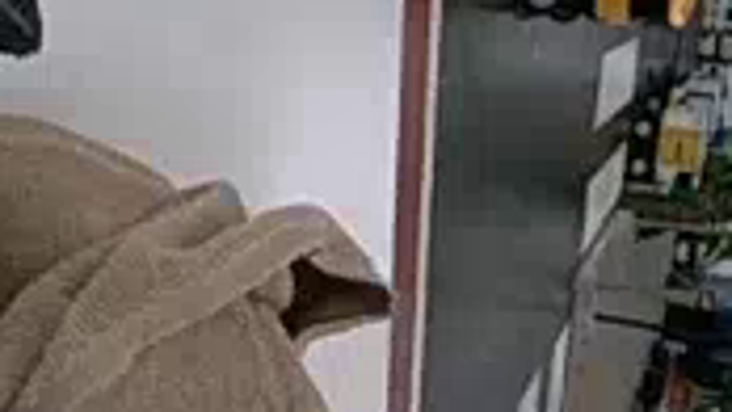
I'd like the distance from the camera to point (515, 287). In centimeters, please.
The camera is 476.6 cm from point (515, 287).
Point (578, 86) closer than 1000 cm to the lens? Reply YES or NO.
YES
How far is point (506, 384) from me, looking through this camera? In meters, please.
Roughly 4.917 m.
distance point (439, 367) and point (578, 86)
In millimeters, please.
Somewhere around 2672 mm.
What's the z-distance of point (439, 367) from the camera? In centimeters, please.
369.3 cm from the camera.
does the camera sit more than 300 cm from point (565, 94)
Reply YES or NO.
YES
